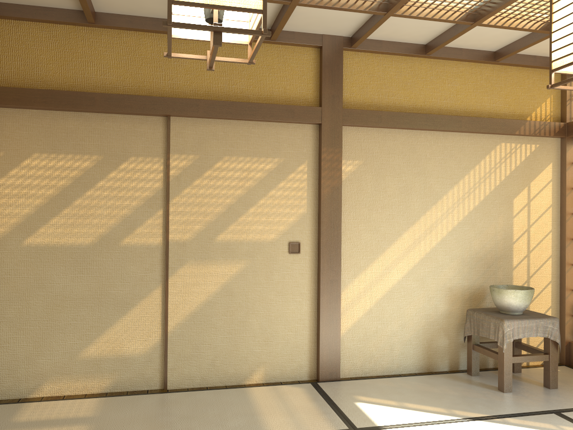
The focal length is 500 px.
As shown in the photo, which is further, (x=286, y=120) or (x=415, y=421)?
(x=286, y=120)

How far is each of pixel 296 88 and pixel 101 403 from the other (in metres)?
2.97

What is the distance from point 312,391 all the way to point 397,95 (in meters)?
2.69

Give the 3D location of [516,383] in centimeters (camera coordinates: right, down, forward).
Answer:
(197, 145, 425)

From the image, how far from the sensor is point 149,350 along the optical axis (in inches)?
159

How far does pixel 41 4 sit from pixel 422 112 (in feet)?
10.8

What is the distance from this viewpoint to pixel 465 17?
3.77m

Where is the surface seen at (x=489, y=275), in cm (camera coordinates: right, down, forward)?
(194, 57, 473)

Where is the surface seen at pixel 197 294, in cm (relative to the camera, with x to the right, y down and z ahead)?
(-74, 66, 411)

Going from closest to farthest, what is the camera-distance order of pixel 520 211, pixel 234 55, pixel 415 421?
pixel 415 421 → pixel 234 55 → pixel 520 211

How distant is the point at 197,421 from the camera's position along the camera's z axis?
340 cm

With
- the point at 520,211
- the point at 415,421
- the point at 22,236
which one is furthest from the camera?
the point at 520,211

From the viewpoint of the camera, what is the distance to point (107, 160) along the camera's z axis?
13.0ft

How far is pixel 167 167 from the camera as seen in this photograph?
405 cm

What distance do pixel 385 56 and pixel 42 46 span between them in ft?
9.41

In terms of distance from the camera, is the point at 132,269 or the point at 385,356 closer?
the point at 132,269

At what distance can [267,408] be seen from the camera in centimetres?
364

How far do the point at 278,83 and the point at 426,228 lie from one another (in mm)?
1878

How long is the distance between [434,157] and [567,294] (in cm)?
191

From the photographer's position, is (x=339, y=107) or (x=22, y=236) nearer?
(x=22, y=236)

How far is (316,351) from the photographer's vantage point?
434 centimetres

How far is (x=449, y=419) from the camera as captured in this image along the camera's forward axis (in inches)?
137

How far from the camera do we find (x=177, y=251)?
4073 millimetres
